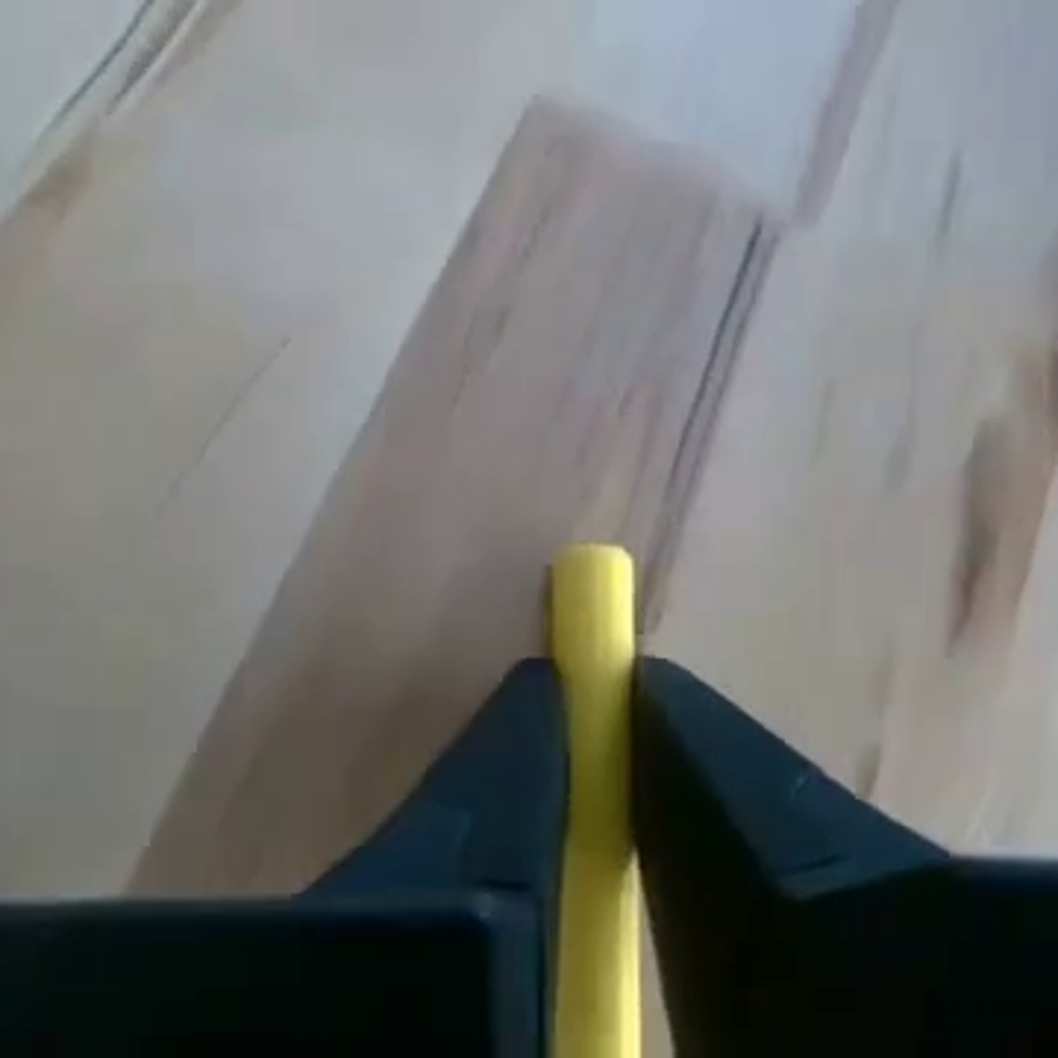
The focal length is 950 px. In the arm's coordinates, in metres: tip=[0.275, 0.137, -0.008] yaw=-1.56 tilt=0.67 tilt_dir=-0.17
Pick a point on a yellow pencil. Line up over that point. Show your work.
Yellow pencil: at (592, 630)
Spot straight below the gripper: (577, 699)
Error right in the picture ≈ -0.002 m
Error up in the picture ≈ 0.005 m
Picture right, in the arm's axes = (cos(yaw), sin(yaw)) = (cos(-1.56), sin(-1.56)) = (0.011, -1.000)
Picture up, in the arm's axes = (-sin(yaw), cos(yaw)) = (1.000, 0.011)
Move = error right × picture right + error up × picture up = -0.002 × (0.011, -1.000) + 0.005 × (1.000, 0.011) = (0.005, 0.002) m
Goal = tip + move = (0.275, 0.137) + (0.005, 0.002) = (0.280, 0.139) m
Length of the move = √(0.005² + 0.002²) = 0.005 m
Lined up to begin with (within 0.02 m)? 0.005 < 0.02, so yes
